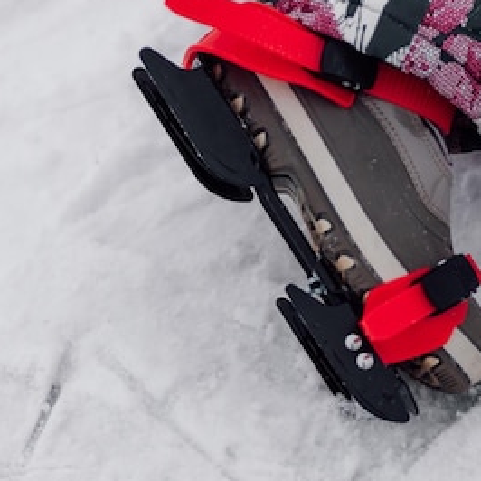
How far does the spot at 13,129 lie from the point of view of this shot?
106.1 centimeters.
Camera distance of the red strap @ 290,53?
90.3 centimeters.
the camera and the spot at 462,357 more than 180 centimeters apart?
No.
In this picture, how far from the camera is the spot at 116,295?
101.0 centimeters.
